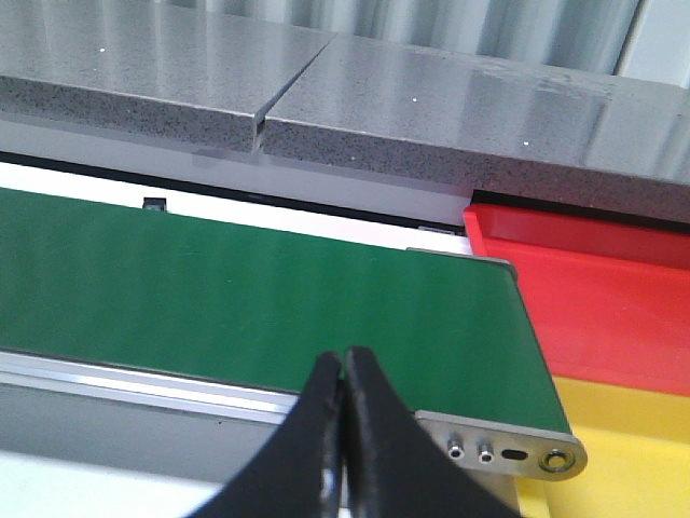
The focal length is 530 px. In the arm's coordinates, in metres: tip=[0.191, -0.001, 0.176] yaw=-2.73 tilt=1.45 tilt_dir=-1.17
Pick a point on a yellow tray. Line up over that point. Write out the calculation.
Yellow tray: at (635, 459)
Going straight down, the gripper lands: below the image
Gap right in the image ≈ 0.188 m
Gap up in the image ≈ 0.141 m
Image right, in the arm's axes = (cos(yaw), sin(yaw)) = (cos(-2.73), sin(-2.73)) = (-0.916, -0.400)
Image up, in the arm's axes = (-sin(yaw), cos(yaw)) = (0.400, -0.916)
Move = gap right × image right + gap up × image up = 0.188 × (-0.916, -0.400) + 0.141 × (0.400, -0.916) = (-0.116, -0.204) m
New position = tip + move = (0.191, -0.001) + (-0.116, -0.204) = (0.075, -0.205) m
Distance to move = √((-0.116)² + (-0.204)²) = 0.235 m
Lined up to begin with (within 0.02 m)? 0.235 ≥ 0.02, so no
